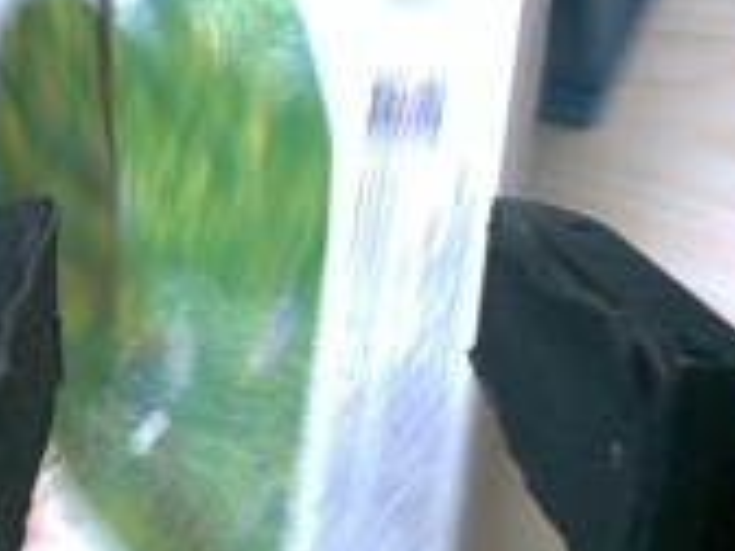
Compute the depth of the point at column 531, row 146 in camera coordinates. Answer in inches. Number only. 9.7
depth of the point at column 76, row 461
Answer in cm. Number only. 20.4
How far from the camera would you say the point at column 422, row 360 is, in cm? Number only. 17.3
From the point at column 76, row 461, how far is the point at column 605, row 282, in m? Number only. 0.151
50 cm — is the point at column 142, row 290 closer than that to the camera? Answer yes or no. Yes
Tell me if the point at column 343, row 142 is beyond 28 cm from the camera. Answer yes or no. No
